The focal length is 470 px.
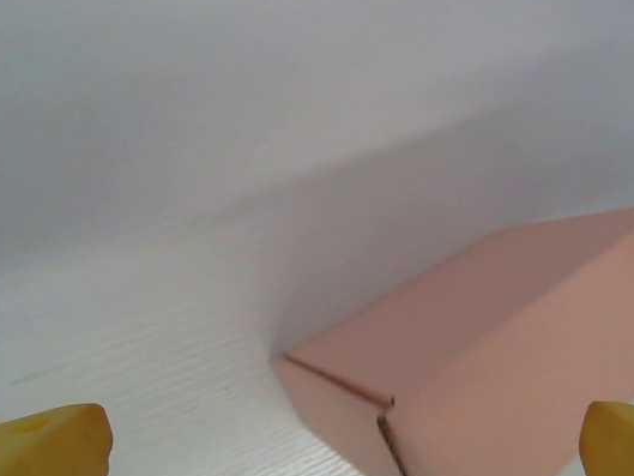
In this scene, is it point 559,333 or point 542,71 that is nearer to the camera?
point 559,333

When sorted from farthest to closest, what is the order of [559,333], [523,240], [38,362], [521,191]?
[521,191], [523,240], [38,362], [559,333]

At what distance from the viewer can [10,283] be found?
0.183 m

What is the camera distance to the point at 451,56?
27.5 centimetres

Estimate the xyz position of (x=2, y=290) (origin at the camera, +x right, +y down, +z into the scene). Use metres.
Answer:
(-0.121, 0.020, 0.182)

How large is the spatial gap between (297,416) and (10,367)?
12.1cm

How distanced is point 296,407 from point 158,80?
0.160m

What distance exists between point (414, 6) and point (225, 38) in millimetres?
113

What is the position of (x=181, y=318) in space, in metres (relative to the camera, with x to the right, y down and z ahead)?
(-0.059, 0.035, 0.205)

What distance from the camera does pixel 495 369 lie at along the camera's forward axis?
129mm

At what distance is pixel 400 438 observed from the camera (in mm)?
117

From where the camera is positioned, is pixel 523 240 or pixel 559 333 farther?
pixel 523 240

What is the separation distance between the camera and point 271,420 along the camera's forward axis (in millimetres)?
215

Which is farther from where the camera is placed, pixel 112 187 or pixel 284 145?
pixel 284 145

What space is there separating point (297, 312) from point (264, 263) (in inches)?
1.13

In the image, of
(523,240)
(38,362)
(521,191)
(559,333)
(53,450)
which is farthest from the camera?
(521,191)

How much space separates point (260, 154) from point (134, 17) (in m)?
0.080

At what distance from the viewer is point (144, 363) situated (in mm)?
198

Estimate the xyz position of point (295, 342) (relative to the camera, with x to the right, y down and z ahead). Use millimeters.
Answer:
(-10, 50, 223)

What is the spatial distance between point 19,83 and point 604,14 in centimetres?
36.3

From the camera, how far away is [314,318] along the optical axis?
22.8cm

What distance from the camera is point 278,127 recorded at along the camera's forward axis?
23.1cm

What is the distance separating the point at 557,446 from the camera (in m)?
0.128
